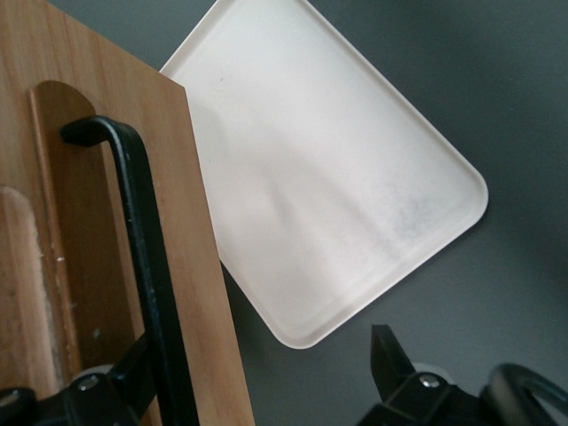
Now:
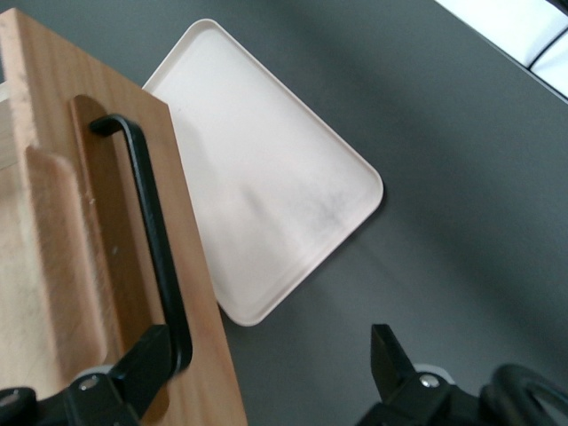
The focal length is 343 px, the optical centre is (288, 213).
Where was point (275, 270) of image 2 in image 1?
[334, 286]
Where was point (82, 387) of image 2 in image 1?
on the gripper
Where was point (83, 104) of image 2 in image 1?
moved
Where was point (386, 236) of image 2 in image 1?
[485, 258]
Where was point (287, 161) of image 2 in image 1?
[357, 151]
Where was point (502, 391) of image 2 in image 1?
on the gripper
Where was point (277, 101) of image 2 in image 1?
[348, 74]
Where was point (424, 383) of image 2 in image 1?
on the gripper
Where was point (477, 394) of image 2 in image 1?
on the gripper
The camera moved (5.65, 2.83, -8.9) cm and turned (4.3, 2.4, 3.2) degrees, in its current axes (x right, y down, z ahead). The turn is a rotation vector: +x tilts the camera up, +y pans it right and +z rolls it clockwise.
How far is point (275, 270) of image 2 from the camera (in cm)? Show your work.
Same point in image 1: (334, 286)
Lens distortion: small
Corrected for the turn = (334, 286) rotated by (-4.3, -2.4, -3.2) degrees = (325, 311)
Parallax in x = 325 - 275 = 50 px
Pixels from centre = 325 - 288 = 37 px
Depth = (focal length · move right - pixels from centre · move ahead) / parallax = (343 · 5.65 - 37 · (-8.9)) / 50 = (1937.95 - (-329.3)) / 50 = 2267.25 / 50 = 45.3 cm
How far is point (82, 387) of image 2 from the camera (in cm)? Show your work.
Same point in image 1: it moves with the camera, so can't triangulate
Depth by eye ≈ 9.7 cm
